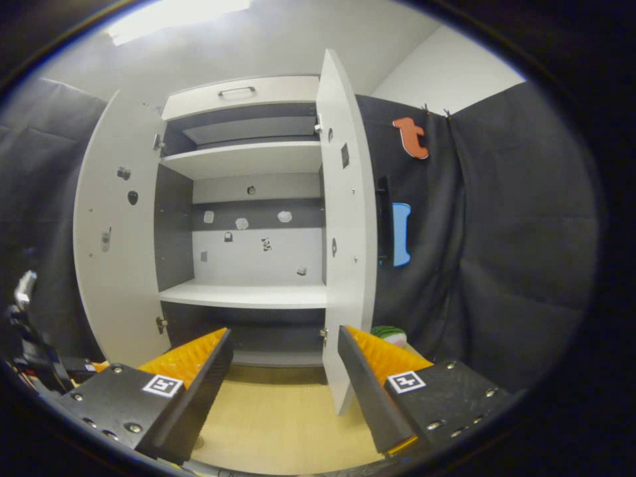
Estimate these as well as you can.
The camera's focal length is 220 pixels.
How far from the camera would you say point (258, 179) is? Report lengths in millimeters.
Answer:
Its depth is about 726 mm.
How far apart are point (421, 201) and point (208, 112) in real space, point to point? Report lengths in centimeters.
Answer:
Roughly 97.4 cm in a straight line.
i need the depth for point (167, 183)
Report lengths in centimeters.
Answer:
Its depth is about 51.4 cm.
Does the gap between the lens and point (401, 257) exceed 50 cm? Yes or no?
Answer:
yes
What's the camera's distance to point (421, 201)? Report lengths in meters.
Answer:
Roughly 0.938 m.
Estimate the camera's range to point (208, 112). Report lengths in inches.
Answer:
About 18.3 in.
